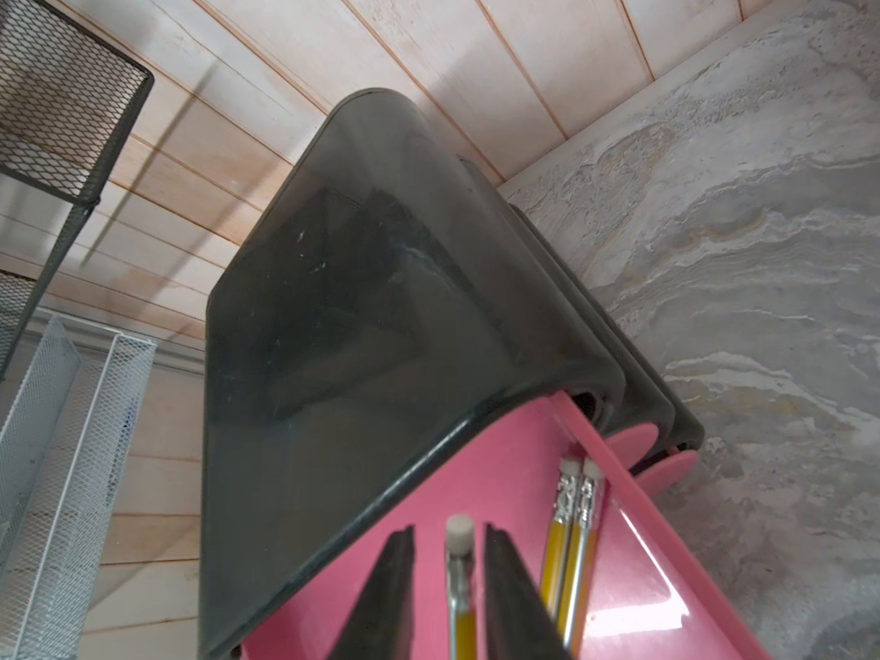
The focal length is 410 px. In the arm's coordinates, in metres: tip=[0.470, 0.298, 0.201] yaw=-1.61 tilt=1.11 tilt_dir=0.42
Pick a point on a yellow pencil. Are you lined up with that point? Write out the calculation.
Yellow pencil: pixel (459, 598)
Spot straight below the gripper: (566, 549)
Offset right in the picture ≈ 0.013 m (measured in the arm's xy plane; from this camera angle, the point appears left of the landing spot)
Offset up in the picture ≈ -0.006 m
Picture right, in the arm's axes = (cos(yaw), sin(yaw)) = (cos(-1.61), sin(-1.61)) = (-0.039, -0.999)
Picture up, in the arm's axes = (-sin(yaw), cos(yaw)) = (0.999, -0.039)
Move = offset right × picture right + offset up × picture up = 0.013 × (-0.039, -0.999) + (-0.006) × (0.999, -0.039) = (-0.007, -0.013) m
Target = tip + move = (0.470, 0.298) + (-0.007, -0.013) = (0.463, 0.285) m
Length of the move = √((-0.007)² + (-0.013)²) = 0.015 m
Lined up (within 0.02 m)? 0.015 < 0.02, so yes
